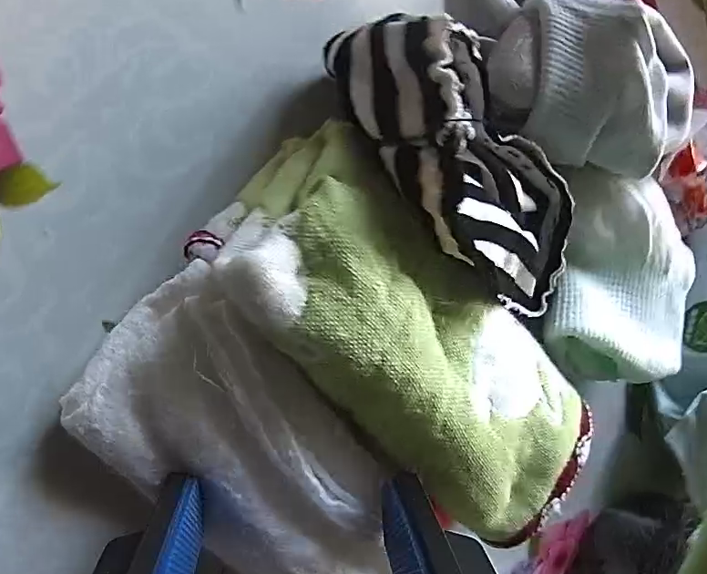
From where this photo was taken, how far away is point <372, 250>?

4.3 in.

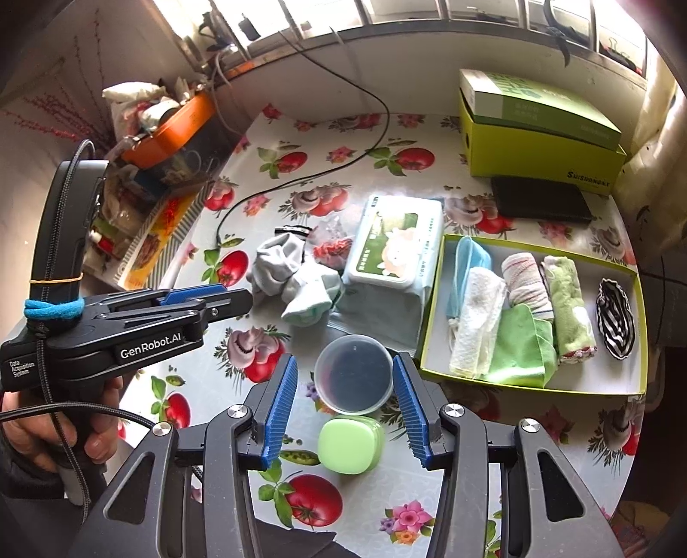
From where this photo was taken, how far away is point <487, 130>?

10.4 in.

